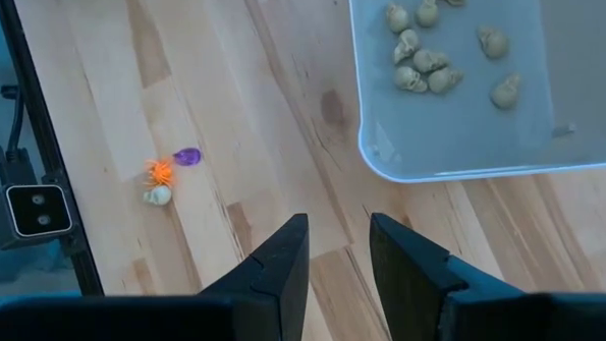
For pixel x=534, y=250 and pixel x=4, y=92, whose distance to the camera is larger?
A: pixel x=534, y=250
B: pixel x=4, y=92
B
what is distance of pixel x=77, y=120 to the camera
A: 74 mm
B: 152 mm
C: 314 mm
C
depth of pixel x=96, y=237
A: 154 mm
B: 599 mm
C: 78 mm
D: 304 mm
D
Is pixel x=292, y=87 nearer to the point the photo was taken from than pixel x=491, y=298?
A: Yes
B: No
B
